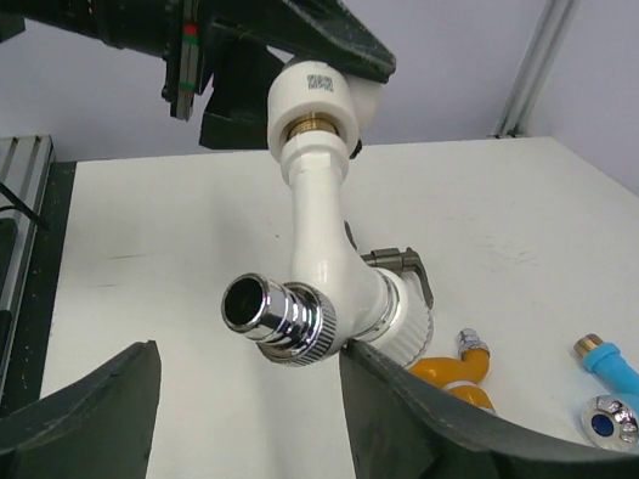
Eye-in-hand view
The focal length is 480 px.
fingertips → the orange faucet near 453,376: 9.8 inches
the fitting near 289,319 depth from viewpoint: 5.0 inches
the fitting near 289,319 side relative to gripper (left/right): Right
